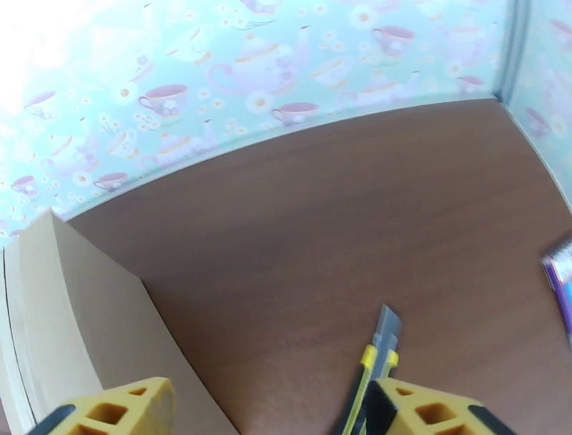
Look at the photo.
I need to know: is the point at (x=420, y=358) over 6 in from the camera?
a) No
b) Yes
b
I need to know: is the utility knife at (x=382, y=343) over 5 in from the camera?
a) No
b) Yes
b
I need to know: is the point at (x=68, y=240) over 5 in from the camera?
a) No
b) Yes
b
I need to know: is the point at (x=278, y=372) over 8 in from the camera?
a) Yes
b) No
a
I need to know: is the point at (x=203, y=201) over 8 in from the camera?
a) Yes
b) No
a
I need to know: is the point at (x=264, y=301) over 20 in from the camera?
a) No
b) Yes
a
